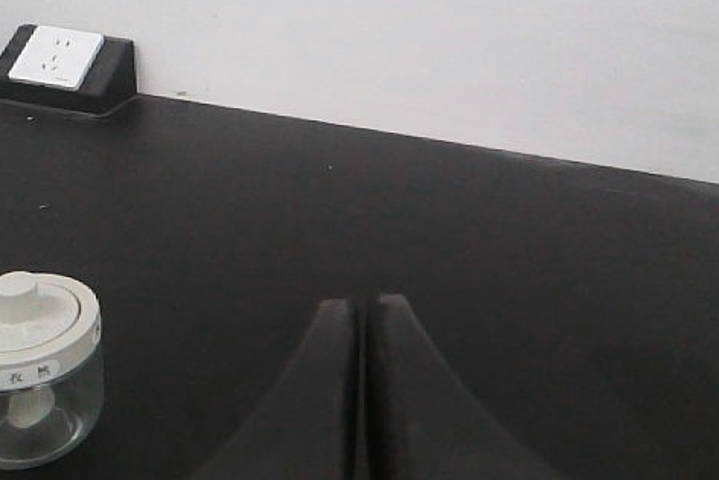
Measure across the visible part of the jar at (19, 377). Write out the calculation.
Actual size ≈ 10.5 cm
Endpoints: (14, 271), (25, 468)
Size in the image = √((25 - 14)² + (468 - 271)²) = 197 px
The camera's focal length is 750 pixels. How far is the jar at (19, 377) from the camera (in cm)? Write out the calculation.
Depth = focal length · actual size / size in the image = 750 · 10.5 / 197 = 40.0 cm
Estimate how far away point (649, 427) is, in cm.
49.7
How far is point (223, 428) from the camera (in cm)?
45.7
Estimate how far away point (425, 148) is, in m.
0.875
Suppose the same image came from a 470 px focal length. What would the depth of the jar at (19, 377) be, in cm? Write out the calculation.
Depth = focal length · actual size / size in the image = 470 · 10.5 / 197 = 25.1 cm
